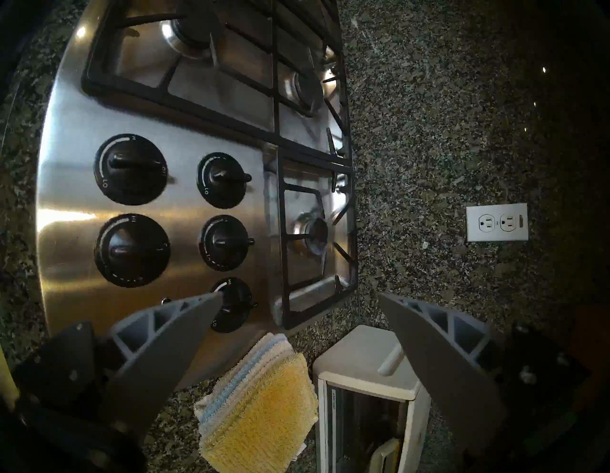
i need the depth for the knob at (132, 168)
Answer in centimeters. Looks like 19.5 centimeters.
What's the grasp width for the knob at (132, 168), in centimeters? Roughly 6.8 centimeters.
